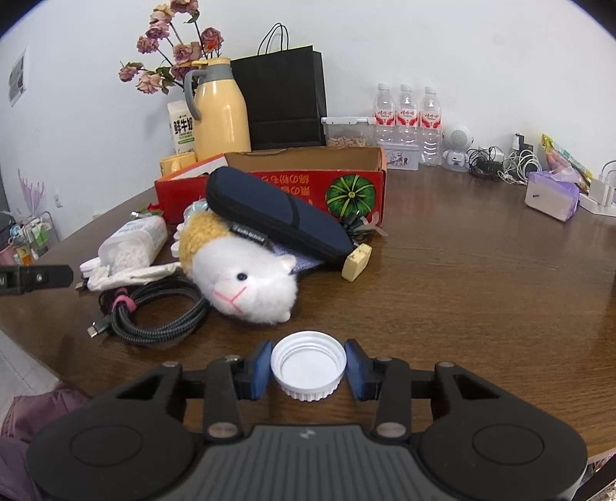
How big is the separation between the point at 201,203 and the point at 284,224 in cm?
13.0

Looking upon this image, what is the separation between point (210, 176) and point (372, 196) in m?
0.185

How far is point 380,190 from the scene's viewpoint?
30.9 centimetres

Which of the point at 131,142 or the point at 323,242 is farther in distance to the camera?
the point at 131,142

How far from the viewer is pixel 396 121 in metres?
0.643

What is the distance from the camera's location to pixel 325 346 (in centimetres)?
13.5

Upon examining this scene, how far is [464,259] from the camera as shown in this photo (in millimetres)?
268

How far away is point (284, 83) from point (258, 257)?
2.077 ft

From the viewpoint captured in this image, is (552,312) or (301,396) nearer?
(301,396)

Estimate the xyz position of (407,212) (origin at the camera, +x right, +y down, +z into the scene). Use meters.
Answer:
(0.139, -0.092, 0.379)

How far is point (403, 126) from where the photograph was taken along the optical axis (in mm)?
643

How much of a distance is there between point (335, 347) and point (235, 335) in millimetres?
94

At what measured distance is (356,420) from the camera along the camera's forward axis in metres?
0.138

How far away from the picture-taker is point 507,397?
2.36 inches

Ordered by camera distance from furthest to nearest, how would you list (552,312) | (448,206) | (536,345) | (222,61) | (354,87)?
(354,87) > (222,61) > (448,206) > (552,312) > (536,345)

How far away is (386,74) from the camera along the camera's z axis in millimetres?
615

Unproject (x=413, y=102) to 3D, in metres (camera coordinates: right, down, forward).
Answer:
(0.280, -0.469, 0.624)

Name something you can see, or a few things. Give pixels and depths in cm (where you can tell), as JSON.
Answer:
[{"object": "plush alpaca", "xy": [243, 285], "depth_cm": 17.3}, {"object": "red cardboard box", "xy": [293, 185]}, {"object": "tissue pack", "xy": [553, 195]}, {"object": "white bottle cap", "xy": [308, 364], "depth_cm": 12.9}, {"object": "dark blue pouch", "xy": [277, 218], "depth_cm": 21.3}, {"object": "coiled black cable", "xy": [154, 308]}]
